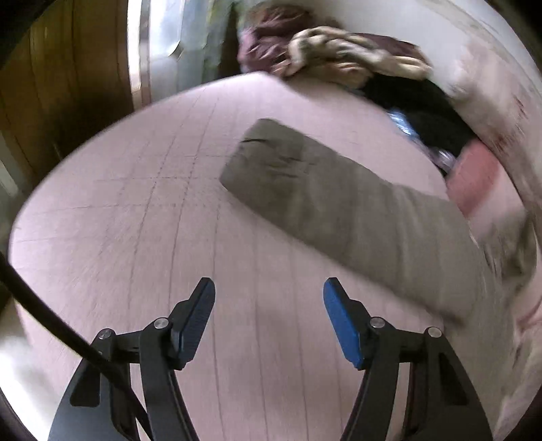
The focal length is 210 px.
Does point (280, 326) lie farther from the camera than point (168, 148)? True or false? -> False.
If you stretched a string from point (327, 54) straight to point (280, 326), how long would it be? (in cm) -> Around 56.5 centimetres.
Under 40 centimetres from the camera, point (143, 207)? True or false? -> True.
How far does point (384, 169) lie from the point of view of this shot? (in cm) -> Around 32.5 centimetres.
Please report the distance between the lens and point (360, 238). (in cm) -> Around 21.1 centimetres.
